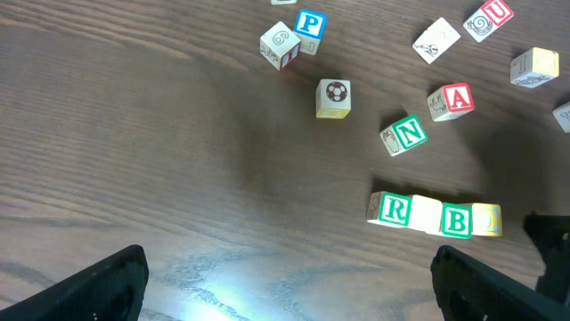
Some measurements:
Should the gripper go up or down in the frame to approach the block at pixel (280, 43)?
up
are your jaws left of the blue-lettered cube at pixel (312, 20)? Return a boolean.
true
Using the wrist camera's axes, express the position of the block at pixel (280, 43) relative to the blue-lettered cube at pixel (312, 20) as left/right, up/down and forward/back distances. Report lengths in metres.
left 0.033, then down 0.026, then back 0.008
